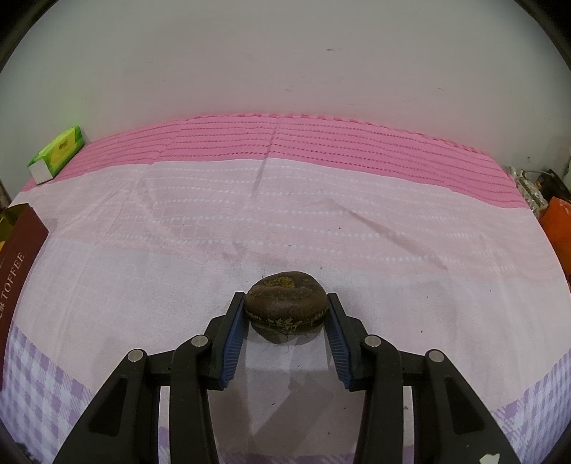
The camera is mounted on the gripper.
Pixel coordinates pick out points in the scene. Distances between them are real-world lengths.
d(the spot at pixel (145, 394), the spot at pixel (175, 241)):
12.1 cm
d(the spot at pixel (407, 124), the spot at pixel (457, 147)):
10.9 cm
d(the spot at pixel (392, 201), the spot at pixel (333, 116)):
20.1 cm
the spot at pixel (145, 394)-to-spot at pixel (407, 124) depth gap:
26.3 cm
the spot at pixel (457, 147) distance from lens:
29.5 cm
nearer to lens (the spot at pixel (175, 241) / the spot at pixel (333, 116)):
the spot at pixel (175, 241)
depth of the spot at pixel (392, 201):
19.1 cm
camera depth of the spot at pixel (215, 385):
6.0 cm
